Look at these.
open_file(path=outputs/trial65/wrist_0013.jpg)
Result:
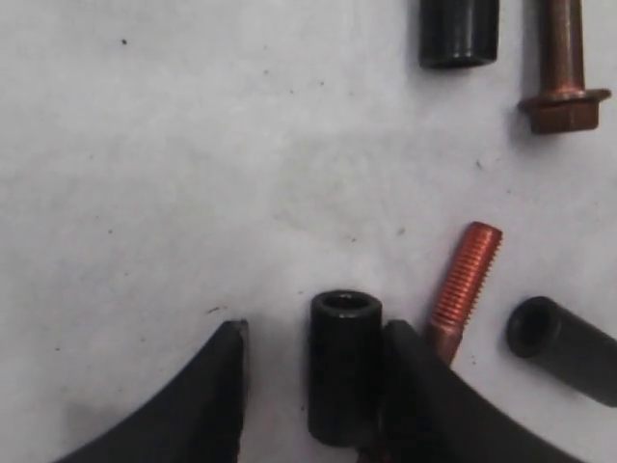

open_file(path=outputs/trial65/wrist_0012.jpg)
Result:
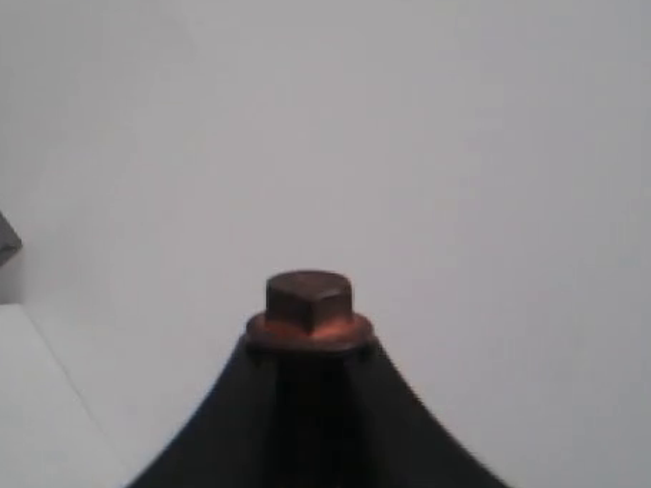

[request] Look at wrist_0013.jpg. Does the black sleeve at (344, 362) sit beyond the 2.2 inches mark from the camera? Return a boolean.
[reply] True
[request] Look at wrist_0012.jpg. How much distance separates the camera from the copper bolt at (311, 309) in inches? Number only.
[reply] 4.1
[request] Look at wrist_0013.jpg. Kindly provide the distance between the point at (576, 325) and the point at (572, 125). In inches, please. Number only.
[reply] 2.2
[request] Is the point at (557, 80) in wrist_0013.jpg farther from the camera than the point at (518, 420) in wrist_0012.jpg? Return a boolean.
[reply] False
